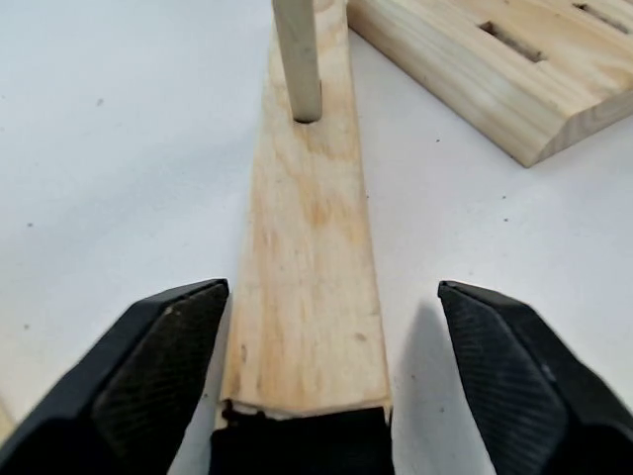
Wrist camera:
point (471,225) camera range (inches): 5
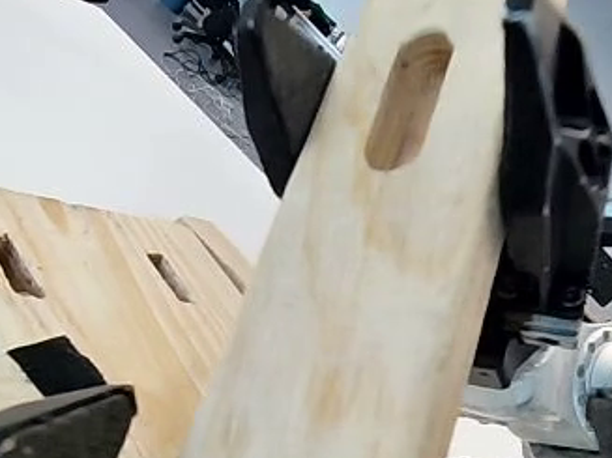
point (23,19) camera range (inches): 22
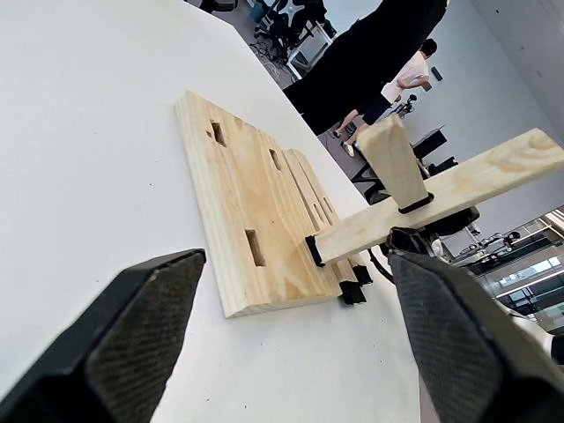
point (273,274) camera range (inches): 9
